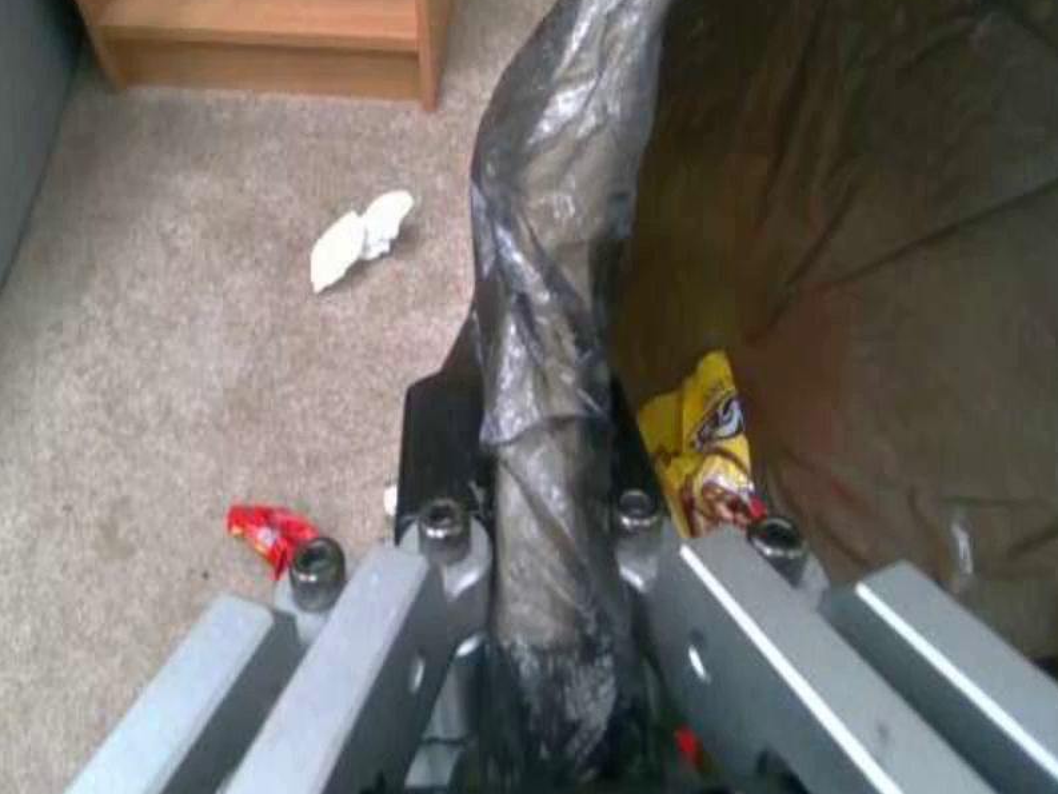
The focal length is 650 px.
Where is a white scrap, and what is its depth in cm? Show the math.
Location: (364, 236)
Edges: (312, 264), (412, 207)
Span in pixels = √((412 - 312)² + (264 - 207)²) = 115 px
Real span ≈ 10.9 cm
Depth = focal length × real span / span in pixels = 650 × 10.9 / 115 = 61.6 cm
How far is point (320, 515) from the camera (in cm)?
53.6
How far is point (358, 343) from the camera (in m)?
0.616
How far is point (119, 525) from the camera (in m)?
0.538
